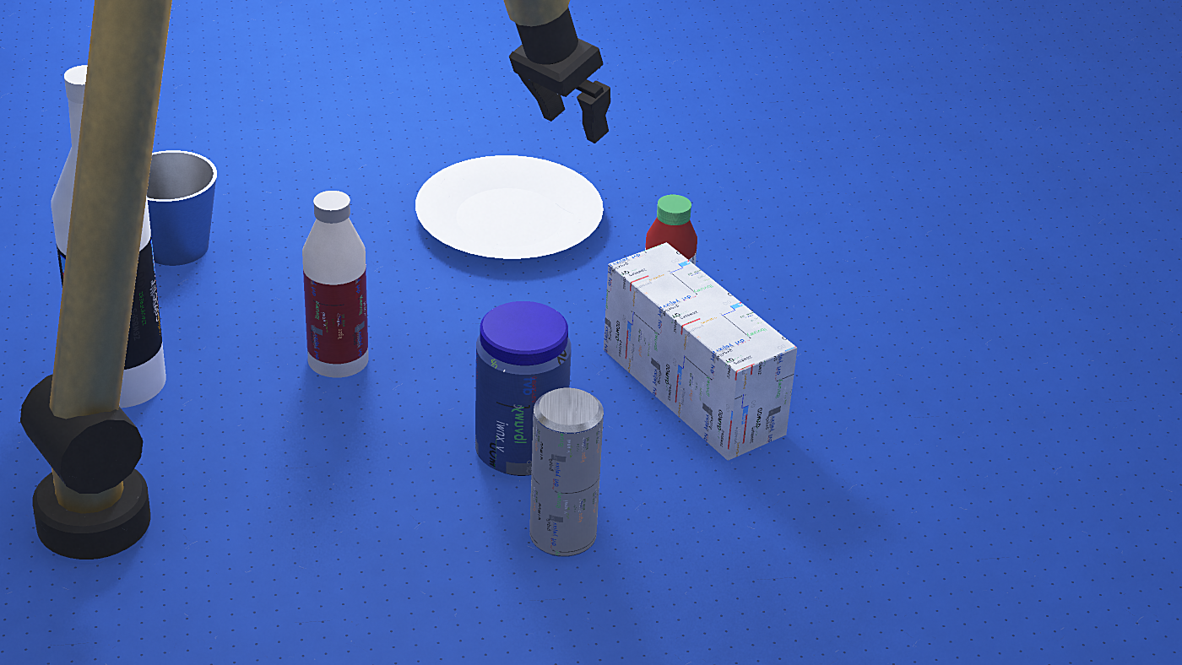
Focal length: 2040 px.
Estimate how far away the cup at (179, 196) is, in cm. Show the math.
Real size ≈ 10.9 cm
Endpoints: (172, 265), (185, 151)
Size in the image = √((185 − 172)² + (265 − 151)²) = 115 px
Depth = focal length × real size ÷ size in the image = 2040 × 10.9 ÷ 115 = 193.4 cm
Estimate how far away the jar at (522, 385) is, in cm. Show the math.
Real size ≈ 14.3 cm
Endpoints: (521, 475), (524, 301)
Size in the image = √((524 − 521)² + (475 − 301)²) = 174 px
Depth = focal length × real size ÷ size in the image = 2040 × 14.3 ÷ 174 = 167.7 cm
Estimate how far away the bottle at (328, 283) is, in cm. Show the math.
Real size ≈ 5.2 cm
Endpoints: (304, 285), (366, 282)
Size in the image = √((366 − 304)² + (285 − 282)²) = 62 px
Depth = focal length × real size ÷ size in the image = 2040 × 5.2 ÷ 62 = 171.1 cm
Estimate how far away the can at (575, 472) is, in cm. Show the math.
Real size ≈ 5.2 cm
Endpoints: (531, 470), (600, 474)
Size in the image = √((600 − 531)² + (474 − 470)²) = 69 px
Depth = focal length × real size ÷ size in the image = 2040 × 5.2 ÷ 69 = 153.7 cm
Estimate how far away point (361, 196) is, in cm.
200.7
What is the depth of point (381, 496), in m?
1.653
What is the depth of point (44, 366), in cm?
177.0
